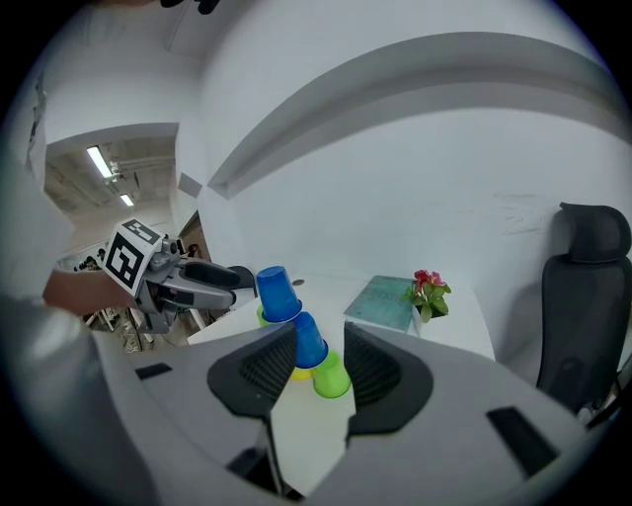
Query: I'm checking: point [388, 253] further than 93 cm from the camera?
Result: No
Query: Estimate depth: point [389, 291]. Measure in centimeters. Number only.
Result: 44.7
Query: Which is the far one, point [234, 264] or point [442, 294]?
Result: point [234, 264]
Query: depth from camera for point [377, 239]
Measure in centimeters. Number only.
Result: 52.4
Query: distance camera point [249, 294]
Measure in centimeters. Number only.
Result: 115.7
